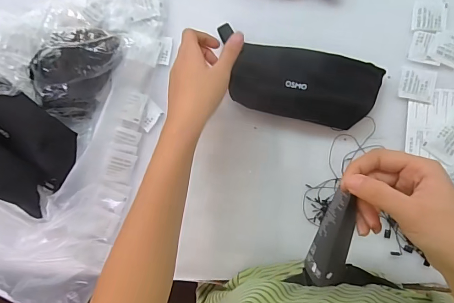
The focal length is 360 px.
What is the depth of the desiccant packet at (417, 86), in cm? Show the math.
Edge pixels: (399, 81), (435, 88)
Actual span ≈ 4.5 cm
Span in the image = √((435 − 399)² + (88 − 81)²) = 37 px
Depth = focal length × actual span / span in the image = 360 × 4.5 / 37 = 43.8 cm
